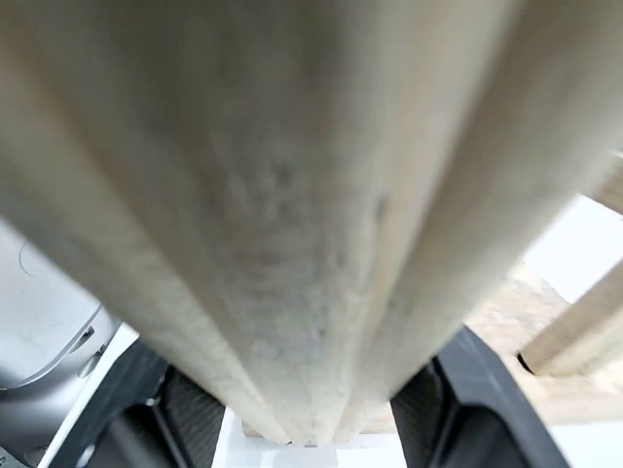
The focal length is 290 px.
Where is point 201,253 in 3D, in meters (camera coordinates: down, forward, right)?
(0.000, 0.044, -0.016)

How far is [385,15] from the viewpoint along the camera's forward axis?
3.0cm

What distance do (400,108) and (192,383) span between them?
65 millimetres

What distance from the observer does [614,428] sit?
0.548 ft

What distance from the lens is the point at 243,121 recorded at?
0.035 meters

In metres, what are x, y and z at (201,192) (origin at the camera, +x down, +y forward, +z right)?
(-0.008, 0.039, -0.014)

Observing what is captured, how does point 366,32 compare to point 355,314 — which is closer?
point 366,32

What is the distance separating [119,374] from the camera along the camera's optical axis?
2.38 inches

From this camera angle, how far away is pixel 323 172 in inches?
1.50

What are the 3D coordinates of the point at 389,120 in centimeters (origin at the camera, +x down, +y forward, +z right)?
(-1.6, 3.6, 1.0)

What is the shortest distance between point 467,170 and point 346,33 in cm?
2.2

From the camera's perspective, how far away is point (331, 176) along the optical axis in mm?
39

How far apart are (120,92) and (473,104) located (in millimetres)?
41

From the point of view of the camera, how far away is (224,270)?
4.6cm

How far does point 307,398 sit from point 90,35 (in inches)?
2.84

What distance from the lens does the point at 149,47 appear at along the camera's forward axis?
3.2cm

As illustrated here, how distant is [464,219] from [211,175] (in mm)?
35

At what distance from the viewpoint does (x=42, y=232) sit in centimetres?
4.2
